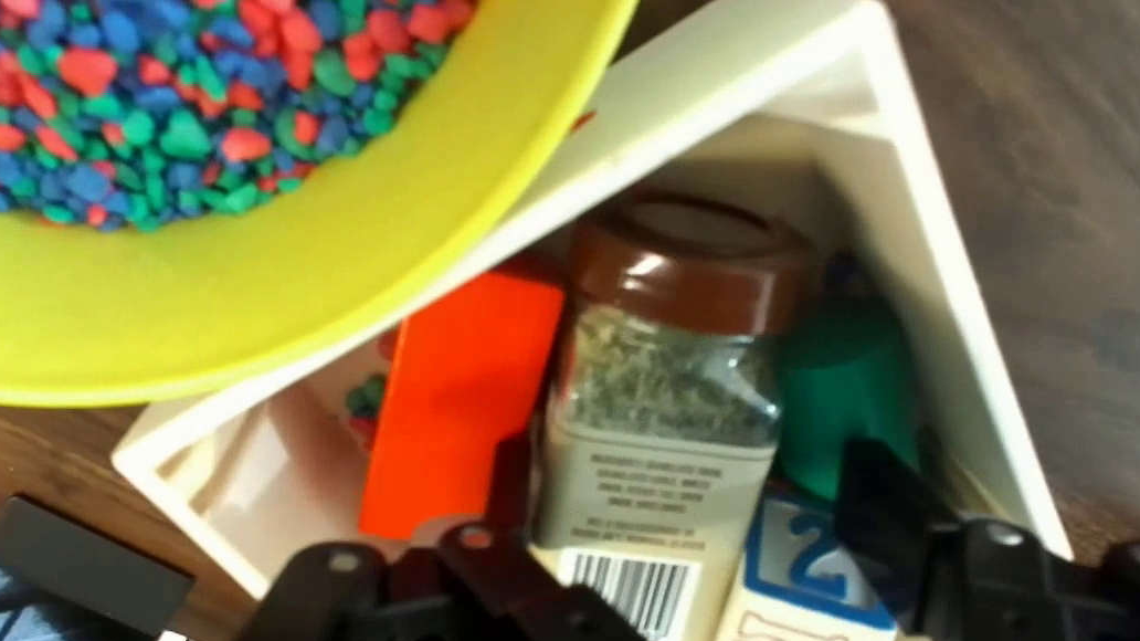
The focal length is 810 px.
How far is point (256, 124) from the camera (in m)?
0.132
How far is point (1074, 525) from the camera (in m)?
0.223
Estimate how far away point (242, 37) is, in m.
0.118
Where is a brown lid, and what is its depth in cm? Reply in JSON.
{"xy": [697, 273], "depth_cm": 13.6}
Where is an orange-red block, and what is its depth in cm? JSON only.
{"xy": [457, 410], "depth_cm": 16.0}
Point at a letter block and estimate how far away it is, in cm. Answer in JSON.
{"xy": [800, 587], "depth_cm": 15.8}
